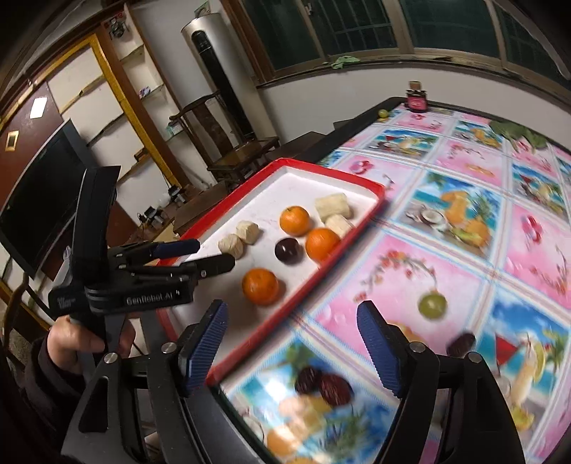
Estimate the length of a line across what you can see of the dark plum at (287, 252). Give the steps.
Real span: about 2.8 cm
Opposite edges: (279, 260), (298, 242)
Apparent span = sqrt((298 - 279)^2 + (260 - 242)^2) = 26 px
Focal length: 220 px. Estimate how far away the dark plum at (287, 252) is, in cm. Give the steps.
Distance = focal length * real span / apparent span = 220 * 2.8 / 26 = 23.7 cm
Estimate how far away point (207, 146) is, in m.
1.468
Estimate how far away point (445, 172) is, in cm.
26.4
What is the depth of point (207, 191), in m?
1.237
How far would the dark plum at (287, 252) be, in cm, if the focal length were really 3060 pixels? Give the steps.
Distance = focal length * real span / apparent span = 3060 * 2.8 / 26 = 329.5 cm
